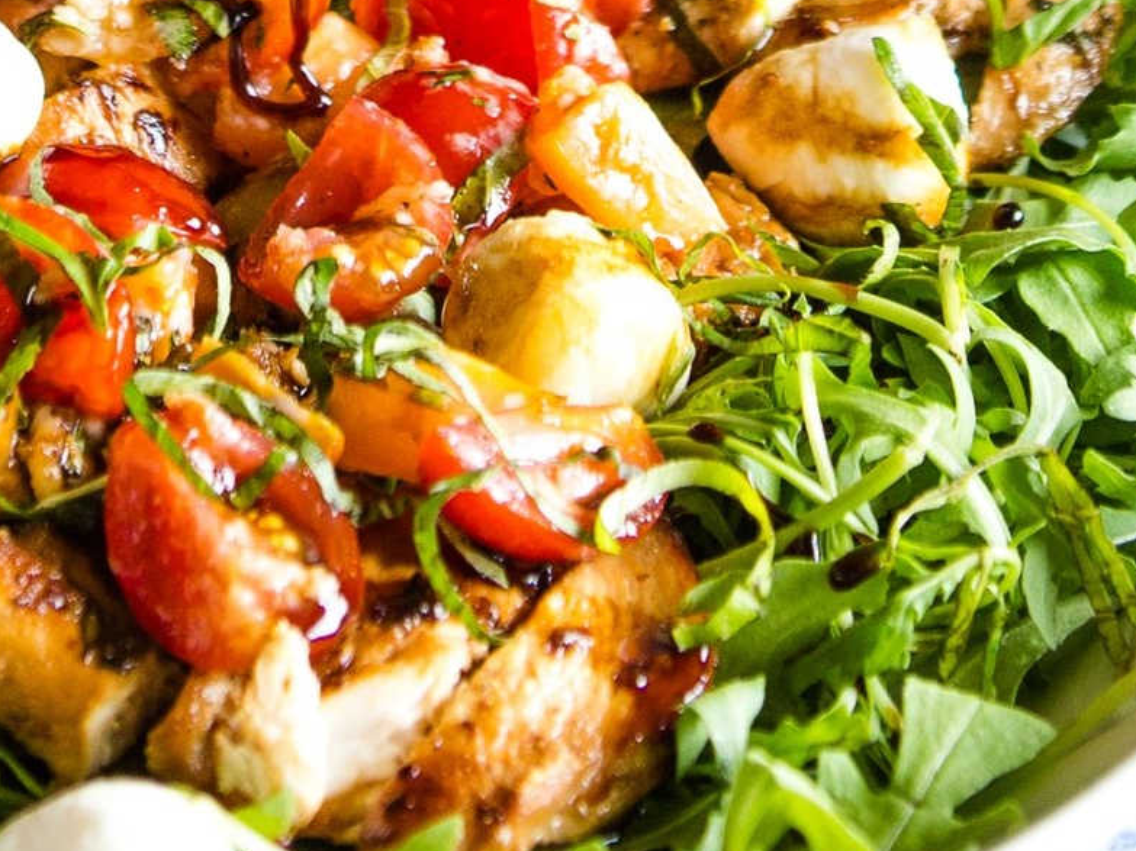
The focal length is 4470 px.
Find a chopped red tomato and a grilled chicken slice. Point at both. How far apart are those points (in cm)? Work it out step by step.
Chopped red tomato: at (507, 455), depth ≈ 43.3 cm
Grilled chicken slice: at (331, 706), depth ≈ 41.4 cm
Offset across the image ≈ 2.6 cm
Depth offset = 43.3 - 41.4 = 1.9 cm
Straight-line distance = √(offset across the image² + depth offset²) = √(2.6² + 1.9²) = 3.2 cm
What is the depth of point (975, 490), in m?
0.441
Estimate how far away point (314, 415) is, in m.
0.435
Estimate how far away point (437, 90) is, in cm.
48.5
